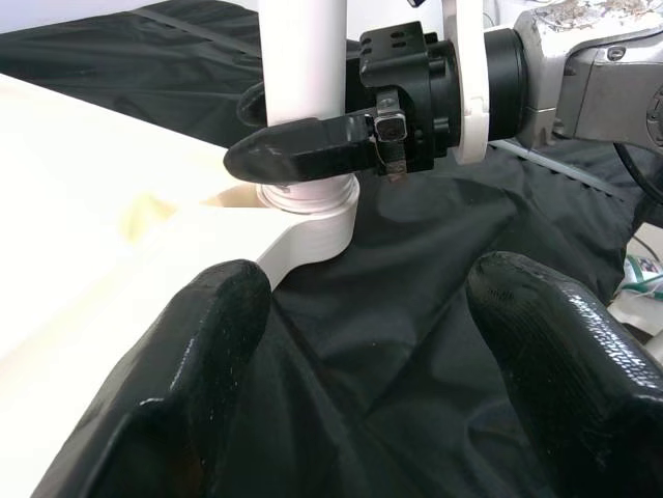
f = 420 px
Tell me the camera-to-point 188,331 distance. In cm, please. 6.7
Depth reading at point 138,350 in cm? 6.6
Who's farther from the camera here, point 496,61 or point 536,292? point 496,61
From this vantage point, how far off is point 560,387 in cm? 6.5
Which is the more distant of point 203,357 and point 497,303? point 497,303
